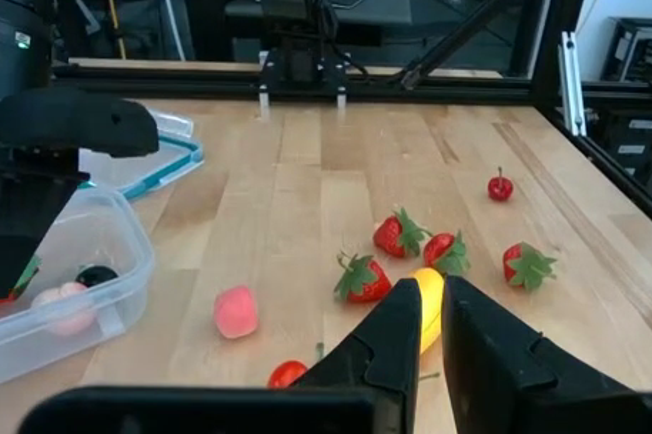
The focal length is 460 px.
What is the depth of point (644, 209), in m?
0.486
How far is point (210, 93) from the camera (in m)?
0.637
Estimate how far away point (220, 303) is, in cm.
29.4
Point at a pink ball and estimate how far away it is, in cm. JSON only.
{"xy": [234, 304], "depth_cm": 29.2}
